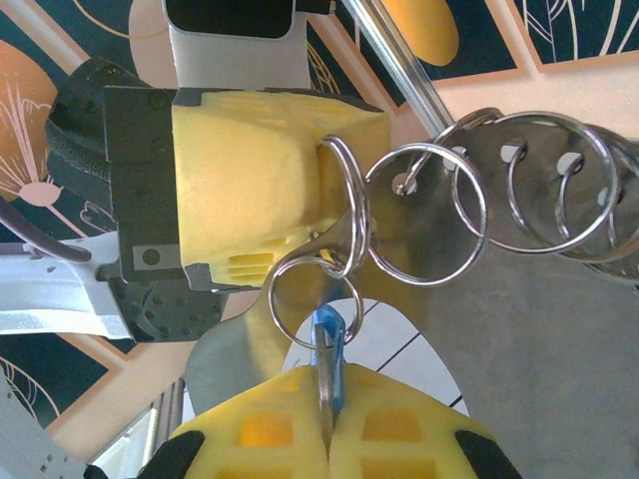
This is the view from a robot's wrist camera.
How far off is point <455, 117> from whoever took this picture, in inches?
29in
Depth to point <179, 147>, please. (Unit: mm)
80mm
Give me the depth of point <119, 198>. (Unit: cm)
13cm
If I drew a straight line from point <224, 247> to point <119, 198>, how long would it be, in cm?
7cm
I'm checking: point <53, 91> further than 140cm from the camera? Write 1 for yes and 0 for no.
0
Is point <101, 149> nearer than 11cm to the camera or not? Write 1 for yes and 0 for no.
0
